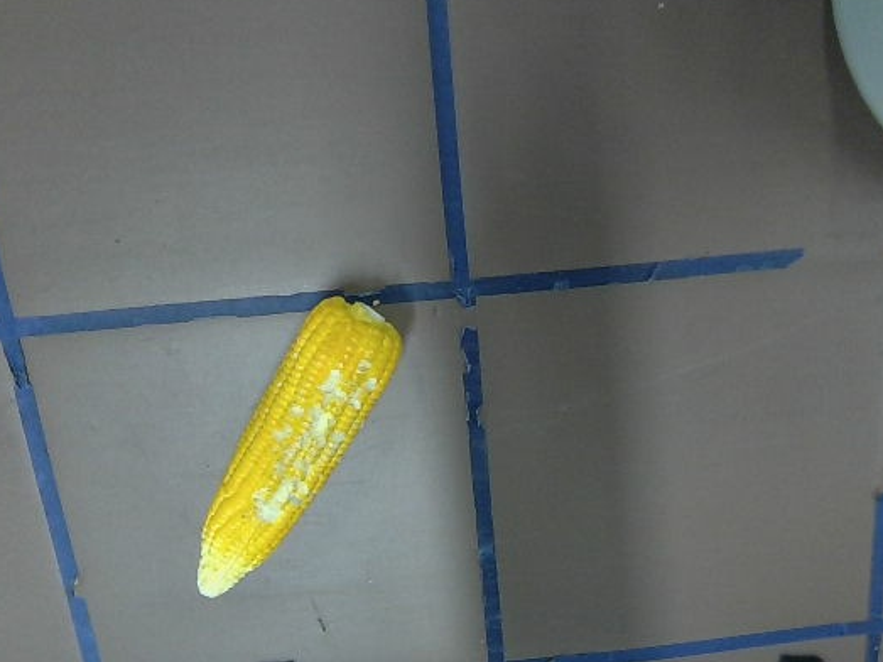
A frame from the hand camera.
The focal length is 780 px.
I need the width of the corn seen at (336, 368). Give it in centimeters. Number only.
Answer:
4.8
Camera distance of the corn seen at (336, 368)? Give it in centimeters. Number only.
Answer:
37.8
